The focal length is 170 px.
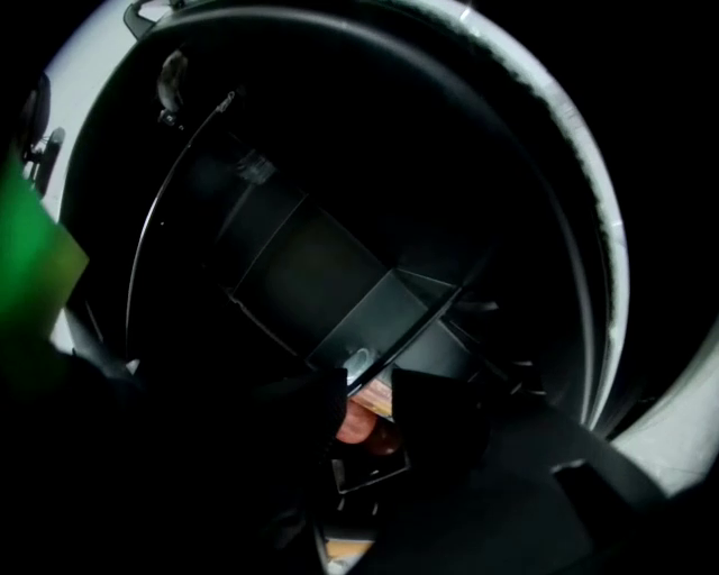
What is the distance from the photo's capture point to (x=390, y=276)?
0.31m

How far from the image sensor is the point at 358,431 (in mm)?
203

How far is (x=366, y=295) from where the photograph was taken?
315 millimetres
